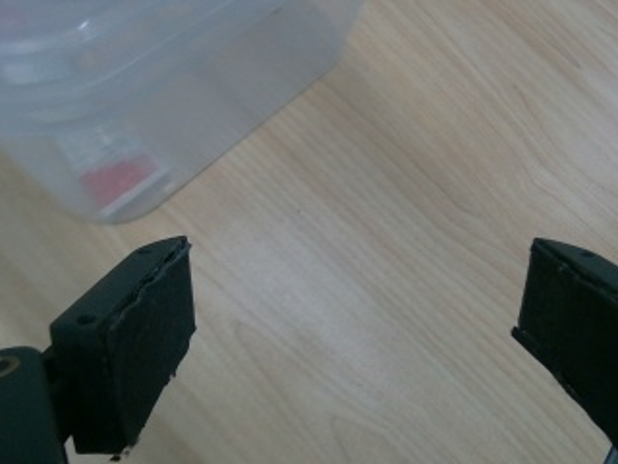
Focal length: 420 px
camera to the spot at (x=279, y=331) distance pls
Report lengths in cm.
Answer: 19.0cm
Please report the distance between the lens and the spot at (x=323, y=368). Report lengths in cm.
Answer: 19.0cm
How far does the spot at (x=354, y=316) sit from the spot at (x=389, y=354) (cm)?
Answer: 2.5cm
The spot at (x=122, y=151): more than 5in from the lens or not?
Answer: Yes
